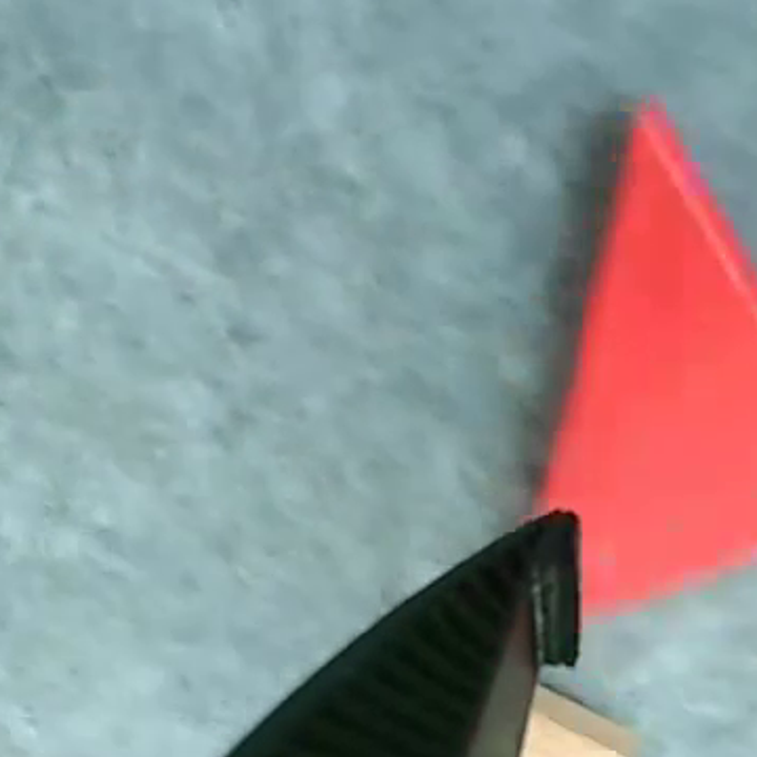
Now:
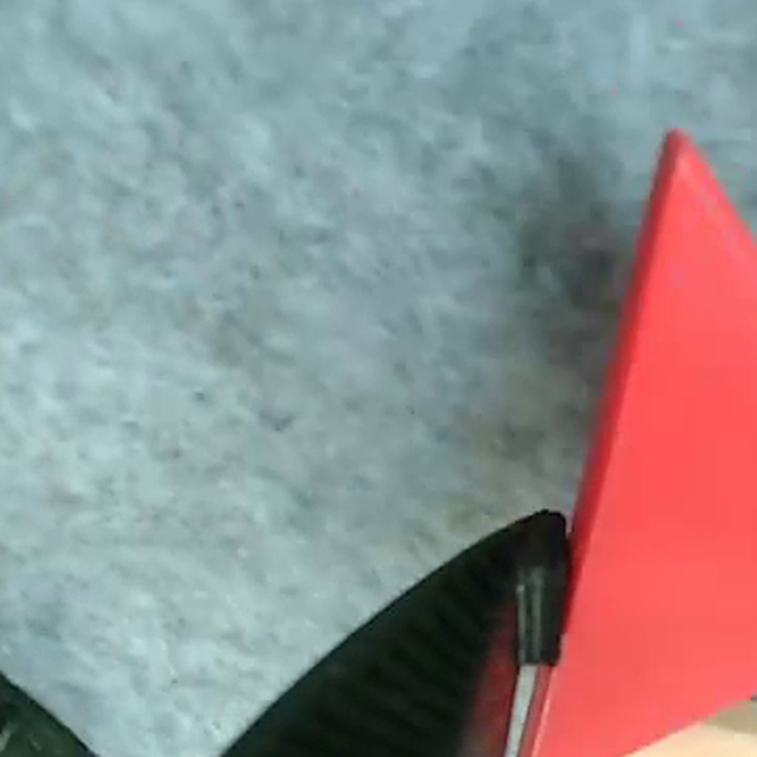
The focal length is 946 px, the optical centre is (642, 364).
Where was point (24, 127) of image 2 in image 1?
[132, 22]
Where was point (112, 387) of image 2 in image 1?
[106, 265]
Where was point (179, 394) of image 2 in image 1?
[167, 289]
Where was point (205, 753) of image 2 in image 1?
[31, 648]
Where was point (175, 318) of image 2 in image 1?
[195, 222]
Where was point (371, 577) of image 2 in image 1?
[271, 505]
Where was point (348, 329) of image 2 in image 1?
[343, 272]
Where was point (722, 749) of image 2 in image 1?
[539, 739]
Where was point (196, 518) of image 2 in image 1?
[129, 407]
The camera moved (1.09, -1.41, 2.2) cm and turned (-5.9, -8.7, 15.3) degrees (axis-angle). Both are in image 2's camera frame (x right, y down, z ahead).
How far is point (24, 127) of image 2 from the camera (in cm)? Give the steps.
Match in image 1: (132, 22)
Lens distortion: small
With the camera's turn undone = (132, 22) rotated by (5.9, 8.7, -15.3) degrees = (210, 64)
Parallax in x = 210 - 24 = 186 px
Pixels from centre = 210 - 642 = -432 px
Depth = (focal length × move right - pixels from centre × move ahead) / parallax = (946 × 1.09 - (-432) × 2.2) / 186 = (1031.14 - (-950.4)) / 186 = 1981.54 / 186 = 10.7 cm
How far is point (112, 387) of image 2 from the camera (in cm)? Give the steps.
Match in image 1: (106, 265)
Lens distortion: small
With the camera's turn undone = (106, 265) rotated by (5.9, 8.7, -15.3) degrees = (258, 295)
Parallax in x = 258 - 112 = 146 px
Pixels from centre = 258 - 642 = -384 px
Depth = (focal length × move right - pixels from centre × move ahead) / parallax = (946 × 1.09 - (-384) × 2.2) / 146 = (1031.14 - (-844.8)) / 146 = 1875.94 / 146 = 12.8 cm
